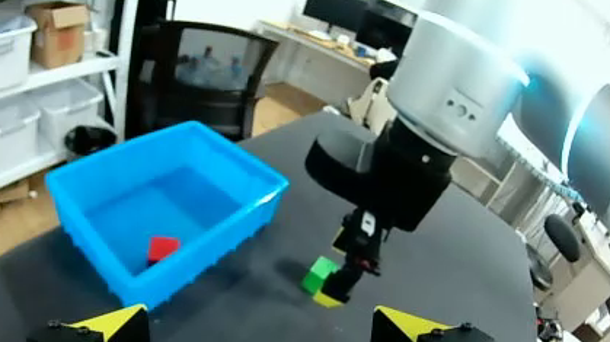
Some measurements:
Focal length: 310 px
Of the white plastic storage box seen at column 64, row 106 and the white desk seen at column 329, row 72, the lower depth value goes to the white plastic storage box.
